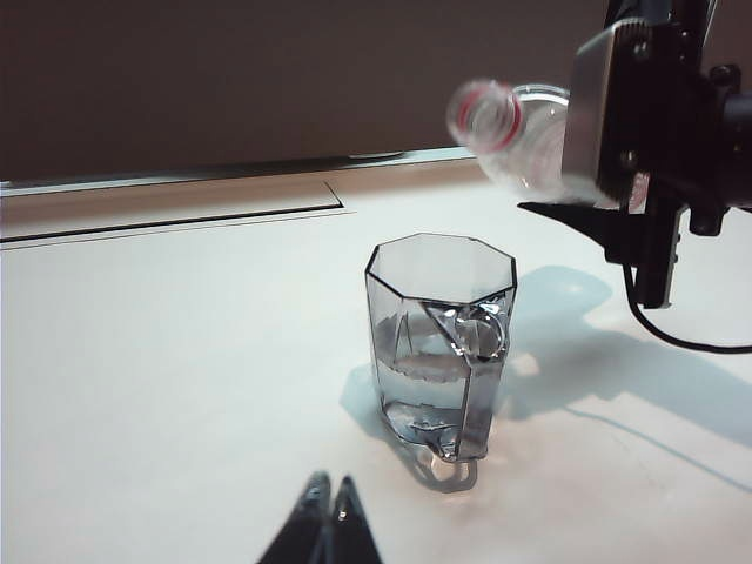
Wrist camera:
Looking at this frame, how far are the fingertips from the bottle?
Options: 44 centimetres | 22 centimetres
Answer: 22 centimetres
